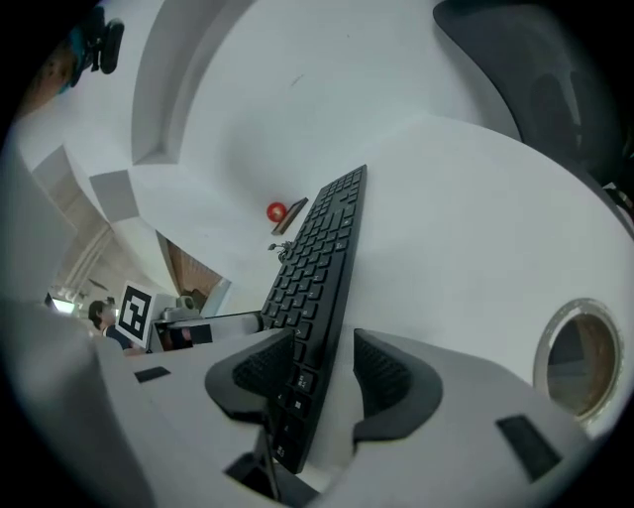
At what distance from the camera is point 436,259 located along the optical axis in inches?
4.26

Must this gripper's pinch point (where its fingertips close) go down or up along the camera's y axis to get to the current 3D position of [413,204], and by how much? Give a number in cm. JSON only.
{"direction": "up", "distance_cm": 11.3}

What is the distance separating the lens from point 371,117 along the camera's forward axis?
12.36 inches

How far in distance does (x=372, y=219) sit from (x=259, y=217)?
2.025ft

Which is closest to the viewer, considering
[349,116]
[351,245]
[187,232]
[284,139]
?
[351,245]

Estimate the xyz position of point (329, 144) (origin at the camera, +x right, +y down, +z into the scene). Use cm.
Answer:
(3.1, -33.4, 39.7)

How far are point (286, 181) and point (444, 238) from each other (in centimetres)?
53.5

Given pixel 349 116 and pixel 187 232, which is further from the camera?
pixel 187 232

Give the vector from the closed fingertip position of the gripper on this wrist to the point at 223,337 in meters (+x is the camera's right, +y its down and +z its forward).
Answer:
(-0.093, 0.034, 0.023)

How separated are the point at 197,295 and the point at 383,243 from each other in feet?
9.151

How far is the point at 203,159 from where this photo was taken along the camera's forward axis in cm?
47.6

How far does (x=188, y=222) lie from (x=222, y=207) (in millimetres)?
172

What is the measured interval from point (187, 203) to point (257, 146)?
413 millimetres

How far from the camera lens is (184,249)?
0.742m

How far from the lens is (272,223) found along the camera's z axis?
685mm

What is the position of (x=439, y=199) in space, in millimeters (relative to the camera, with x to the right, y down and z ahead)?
(133, -60, 135)

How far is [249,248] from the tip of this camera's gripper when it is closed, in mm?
677

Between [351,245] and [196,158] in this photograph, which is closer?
[351,245]

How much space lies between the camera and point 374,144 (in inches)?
14.54

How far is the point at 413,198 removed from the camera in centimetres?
16.4

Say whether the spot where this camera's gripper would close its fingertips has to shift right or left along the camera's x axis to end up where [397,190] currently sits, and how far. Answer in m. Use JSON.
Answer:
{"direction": "right", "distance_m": 0.122}

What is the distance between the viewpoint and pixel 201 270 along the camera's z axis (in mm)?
1376

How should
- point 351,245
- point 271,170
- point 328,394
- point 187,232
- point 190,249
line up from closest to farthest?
point 328,394 → point 351,245 → point 271,170 → point 187,232 → point 190,249

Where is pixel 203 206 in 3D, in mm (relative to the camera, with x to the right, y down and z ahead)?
(-531, -218, 574)

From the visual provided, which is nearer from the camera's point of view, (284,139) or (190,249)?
(284,139)

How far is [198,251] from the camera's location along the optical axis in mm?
712

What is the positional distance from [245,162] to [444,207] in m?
0.616
